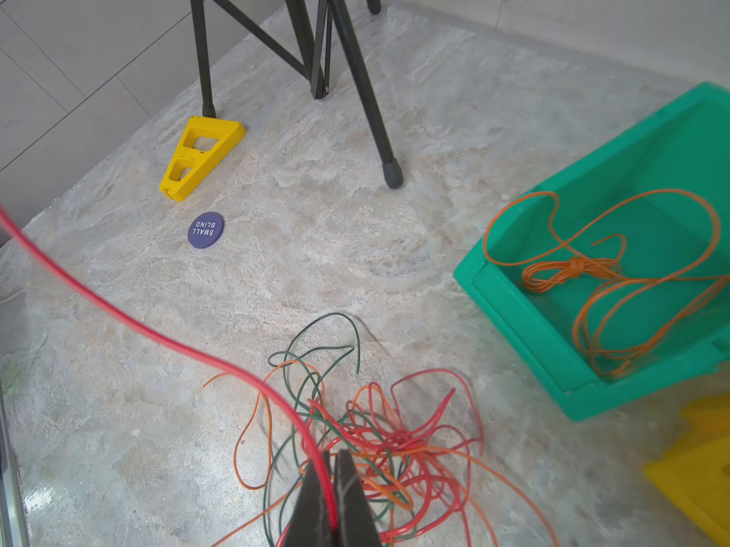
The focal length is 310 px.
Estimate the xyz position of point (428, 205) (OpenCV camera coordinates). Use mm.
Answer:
(62, -64, 330)

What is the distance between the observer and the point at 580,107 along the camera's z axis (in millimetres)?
351

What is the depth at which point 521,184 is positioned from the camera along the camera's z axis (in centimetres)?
32.2

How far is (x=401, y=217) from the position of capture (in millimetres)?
329

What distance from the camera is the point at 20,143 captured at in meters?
0.447

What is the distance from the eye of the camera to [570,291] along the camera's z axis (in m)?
0.268

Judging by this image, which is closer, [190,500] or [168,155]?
[190,500]

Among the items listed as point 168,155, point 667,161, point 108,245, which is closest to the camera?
point 667,161

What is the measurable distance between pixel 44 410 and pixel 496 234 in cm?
49.0

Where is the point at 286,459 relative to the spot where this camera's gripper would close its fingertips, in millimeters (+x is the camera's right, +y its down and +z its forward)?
(-56, 92, 154)

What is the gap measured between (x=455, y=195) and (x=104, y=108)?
2.017 feet

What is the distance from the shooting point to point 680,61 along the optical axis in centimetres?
34.1

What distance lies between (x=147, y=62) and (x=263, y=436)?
2.063 feet

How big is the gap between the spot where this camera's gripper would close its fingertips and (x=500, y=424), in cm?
19.1

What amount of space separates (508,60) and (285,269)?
0.349 m

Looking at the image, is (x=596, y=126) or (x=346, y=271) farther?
(x=596, y=126)

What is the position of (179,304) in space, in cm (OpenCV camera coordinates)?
(-21.6, 3.4, 33.0)

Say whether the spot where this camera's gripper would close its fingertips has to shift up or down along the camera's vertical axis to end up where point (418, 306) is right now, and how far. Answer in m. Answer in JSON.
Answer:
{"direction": "up", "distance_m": 0.027}

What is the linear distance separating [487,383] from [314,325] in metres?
0.156

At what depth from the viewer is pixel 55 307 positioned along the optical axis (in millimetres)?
359

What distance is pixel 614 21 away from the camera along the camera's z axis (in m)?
0.361

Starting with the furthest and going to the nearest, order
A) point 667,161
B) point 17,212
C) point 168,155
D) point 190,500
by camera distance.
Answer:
1. point 17,212
2. point 168,155
3. point 667,161
4. point 190,500

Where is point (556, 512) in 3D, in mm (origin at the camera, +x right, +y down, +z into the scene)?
(126, 148, 213)

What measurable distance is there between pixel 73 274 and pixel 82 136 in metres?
0.278

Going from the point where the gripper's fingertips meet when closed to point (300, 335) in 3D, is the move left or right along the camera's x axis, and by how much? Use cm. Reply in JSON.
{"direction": "left", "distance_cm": 5.3}

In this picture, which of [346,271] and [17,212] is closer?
[346,271]

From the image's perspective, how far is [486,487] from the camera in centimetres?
22.3
